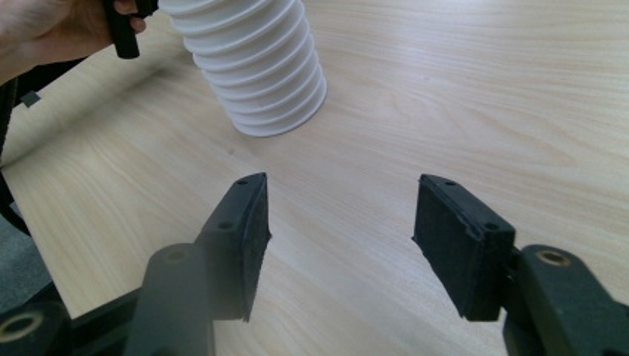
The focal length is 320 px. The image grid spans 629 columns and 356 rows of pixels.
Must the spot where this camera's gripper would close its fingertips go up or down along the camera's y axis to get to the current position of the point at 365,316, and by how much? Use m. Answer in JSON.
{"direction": "down", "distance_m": 0.060}

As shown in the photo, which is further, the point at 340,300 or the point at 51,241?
the point at 51,241

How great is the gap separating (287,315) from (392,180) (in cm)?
9.8

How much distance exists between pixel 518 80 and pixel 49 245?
36.9cm

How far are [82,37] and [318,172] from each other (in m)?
0.303

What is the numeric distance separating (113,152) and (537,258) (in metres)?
0.342

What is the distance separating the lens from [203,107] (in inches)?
12.18

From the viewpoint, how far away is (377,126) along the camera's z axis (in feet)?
0.747

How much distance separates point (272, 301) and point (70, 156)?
28.7 cm

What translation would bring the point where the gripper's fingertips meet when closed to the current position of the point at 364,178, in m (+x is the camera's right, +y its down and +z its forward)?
(0.023, -0.006, 0.092)

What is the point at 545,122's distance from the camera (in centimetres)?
19.1

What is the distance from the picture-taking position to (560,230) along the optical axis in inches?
6.03

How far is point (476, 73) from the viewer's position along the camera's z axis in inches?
9.13

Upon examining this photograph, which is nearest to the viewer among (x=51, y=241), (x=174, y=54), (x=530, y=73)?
(x=530, y=73)

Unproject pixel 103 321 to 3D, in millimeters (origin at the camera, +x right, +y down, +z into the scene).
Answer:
(-40, 27, 61)

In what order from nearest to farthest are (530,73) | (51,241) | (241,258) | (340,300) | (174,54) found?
(241,258), (340,300), (530,73), (51,241), (174,54)

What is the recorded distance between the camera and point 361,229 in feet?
0.603

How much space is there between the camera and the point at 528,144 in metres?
0.186

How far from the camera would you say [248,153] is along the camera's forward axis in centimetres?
25.0

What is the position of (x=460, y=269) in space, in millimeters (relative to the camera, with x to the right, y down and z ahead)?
(36, 22, 78)

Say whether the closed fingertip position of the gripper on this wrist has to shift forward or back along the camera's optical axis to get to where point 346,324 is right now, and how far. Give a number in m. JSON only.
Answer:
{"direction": "forward", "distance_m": 0.043}

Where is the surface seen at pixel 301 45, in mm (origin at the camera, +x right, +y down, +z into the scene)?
(-8, -91, 221)

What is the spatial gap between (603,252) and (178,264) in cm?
17.5

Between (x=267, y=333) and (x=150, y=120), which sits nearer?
(x=267, y=333)

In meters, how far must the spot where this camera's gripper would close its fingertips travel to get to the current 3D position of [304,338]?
0.085

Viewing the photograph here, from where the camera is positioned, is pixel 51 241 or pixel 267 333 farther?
pixel 51 241

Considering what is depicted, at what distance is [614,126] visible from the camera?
177 millimetres
